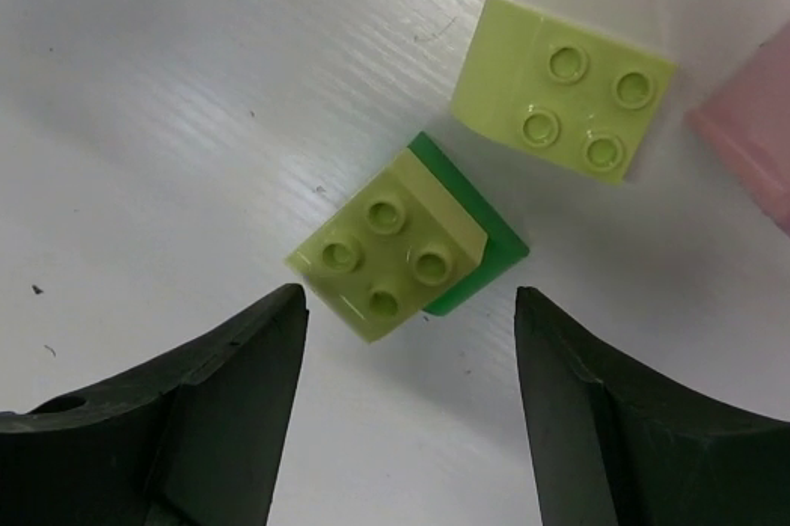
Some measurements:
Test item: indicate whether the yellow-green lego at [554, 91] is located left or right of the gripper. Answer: right
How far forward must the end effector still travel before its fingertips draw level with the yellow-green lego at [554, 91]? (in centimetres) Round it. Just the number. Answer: 3
